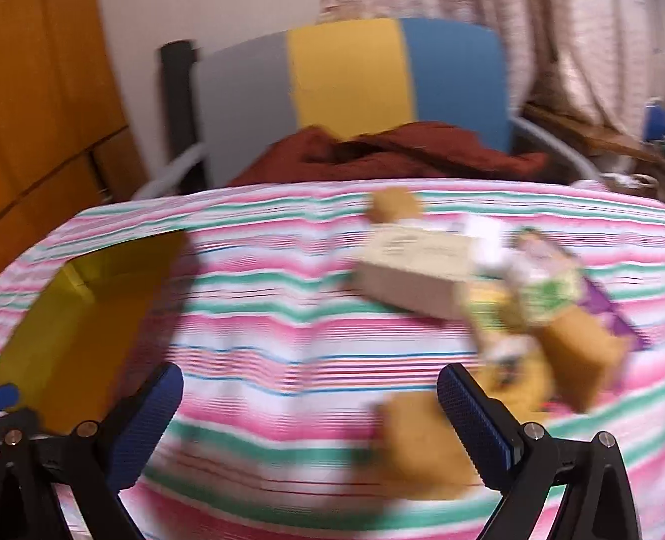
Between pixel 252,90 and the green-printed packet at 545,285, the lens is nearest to the green-printed packet at 545,285.
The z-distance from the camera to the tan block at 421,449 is 5.6 inches.
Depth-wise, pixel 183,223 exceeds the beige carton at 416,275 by 9.2 inches.
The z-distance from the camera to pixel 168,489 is 6.0 inches.
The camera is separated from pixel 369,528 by 5.2 inches.
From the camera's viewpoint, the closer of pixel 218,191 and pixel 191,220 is pixel 191,220.
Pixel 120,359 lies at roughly 10.1 inches from the camera.
